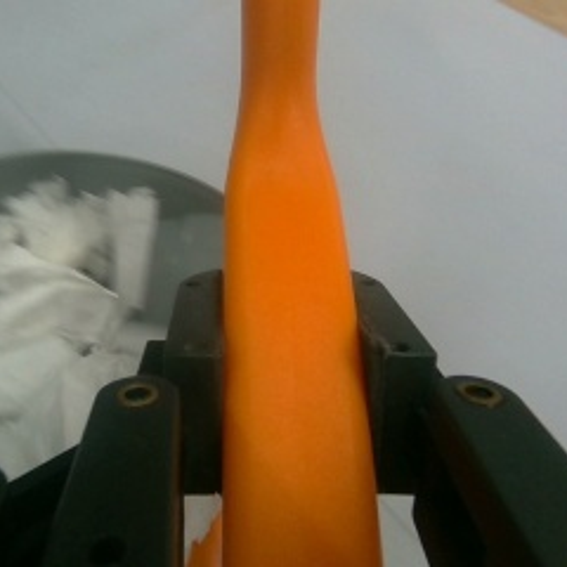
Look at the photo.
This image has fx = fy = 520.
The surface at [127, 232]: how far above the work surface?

0 mm

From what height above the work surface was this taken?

184 mm

